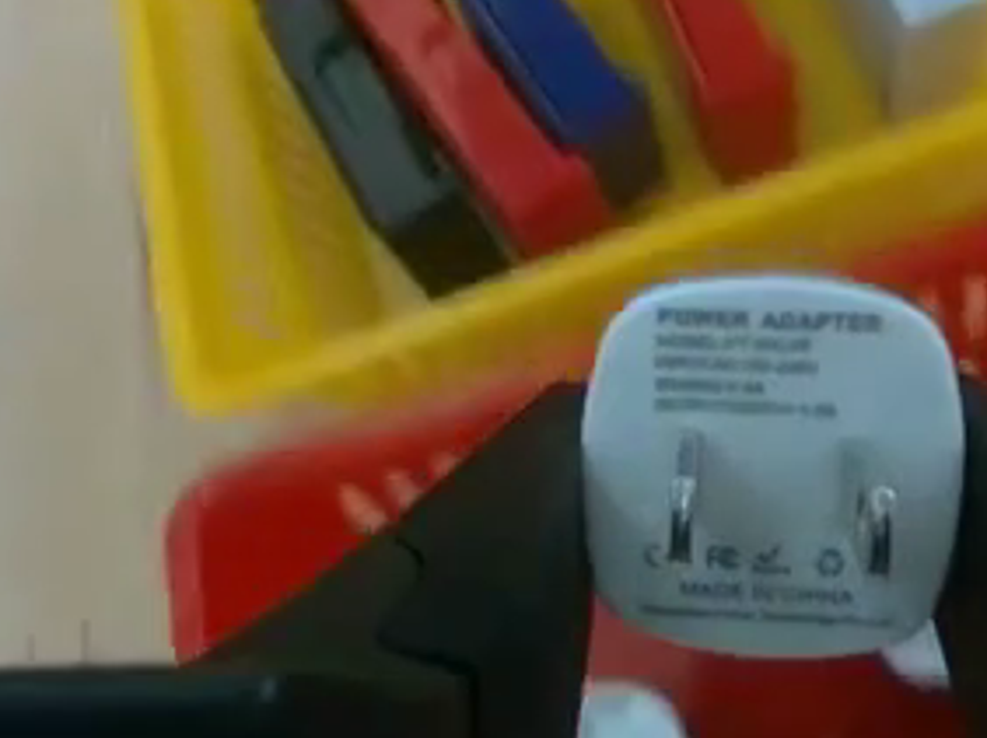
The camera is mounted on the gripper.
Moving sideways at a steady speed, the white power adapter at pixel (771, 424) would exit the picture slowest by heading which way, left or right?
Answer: left
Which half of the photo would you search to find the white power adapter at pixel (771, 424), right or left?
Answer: right
